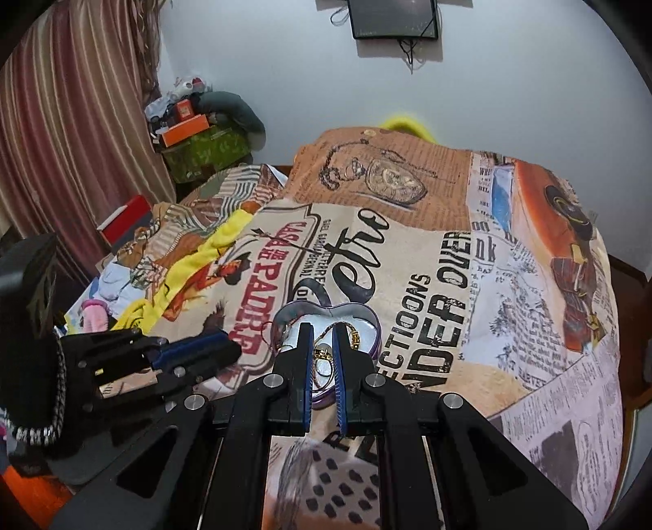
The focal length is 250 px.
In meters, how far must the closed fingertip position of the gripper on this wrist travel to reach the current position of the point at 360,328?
0.102

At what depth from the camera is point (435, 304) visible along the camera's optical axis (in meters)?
0.243

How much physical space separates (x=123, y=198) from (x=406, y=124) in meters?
1.813

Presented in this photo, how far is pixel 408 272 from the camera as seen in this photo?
282mm

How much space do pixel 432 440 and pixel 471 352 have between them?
0.542 ft

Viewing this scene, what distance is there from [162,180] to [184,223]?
99.0 cm

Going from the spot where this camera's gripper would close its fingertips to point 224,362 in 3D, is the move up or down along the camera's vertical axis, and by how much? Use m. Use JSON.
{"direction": "down", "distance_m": 0.024}

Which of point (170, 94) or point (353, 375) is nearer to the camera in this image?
point (353, 375)

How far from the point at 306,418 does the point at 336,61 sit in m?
1.432

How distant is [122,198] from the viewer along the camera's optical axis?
129.1cm

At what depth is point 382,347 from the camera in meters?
0.232

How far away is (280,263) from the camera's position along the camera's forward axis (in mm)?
312

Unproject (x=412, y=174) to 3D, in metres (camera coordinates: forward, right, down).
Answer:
(0.496, 0.207, -0.207)

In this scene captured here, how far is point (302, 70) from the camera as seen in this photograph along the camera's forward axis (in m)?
1.067

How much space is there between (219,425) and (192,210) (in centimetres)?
95.5

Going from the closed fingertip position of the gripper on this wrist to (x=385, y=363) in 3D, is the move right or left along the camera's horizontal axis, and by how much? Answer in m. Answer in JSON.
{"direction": "right", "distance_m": 0.063}

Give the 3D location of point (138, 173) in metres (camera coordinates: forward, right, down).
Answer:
(1.304, -1.223, -0.655)

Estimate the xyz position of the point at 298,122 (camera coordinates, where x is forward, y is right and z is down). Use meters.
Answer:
(1.327, -0.114, -0.886)

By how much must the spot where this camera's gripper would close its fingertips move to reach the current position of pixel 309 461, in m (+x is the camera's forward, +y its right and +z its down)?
(0.016, -0.007, 0.104)

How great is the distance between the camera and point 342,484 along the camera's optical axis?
128mm

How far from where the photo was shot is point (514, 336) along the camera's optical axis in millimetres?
183

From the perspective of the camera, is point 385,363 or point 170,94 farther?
point 170,94

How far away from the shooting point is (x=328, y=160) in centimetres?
50.4

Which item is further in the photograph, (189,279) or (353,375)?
(189,279)

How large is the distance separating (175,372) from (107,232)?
1141mm

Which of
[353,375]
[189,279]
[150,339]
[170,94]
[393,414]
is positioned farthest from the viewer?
[170,94]

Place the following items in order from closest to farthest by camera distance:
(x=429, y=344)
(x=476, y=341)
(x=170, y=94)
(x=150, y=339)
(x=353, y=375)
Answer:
(x=353, y=375)
(x=150, y=339)
(x=476, y=341)
(x=429, y=344)
(x=170, y=94)
